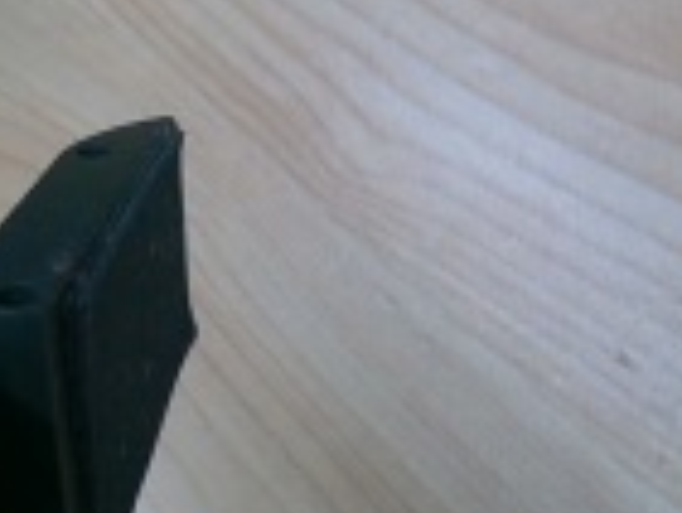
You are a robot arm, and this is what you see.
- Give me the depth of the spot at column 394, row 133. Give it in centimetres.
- The depth is 20.0 centimetres.
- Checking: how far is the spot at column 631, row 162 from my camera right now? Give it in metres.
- Roughly 0.190 metres.
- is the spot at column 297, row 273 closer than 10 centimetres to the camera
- No.
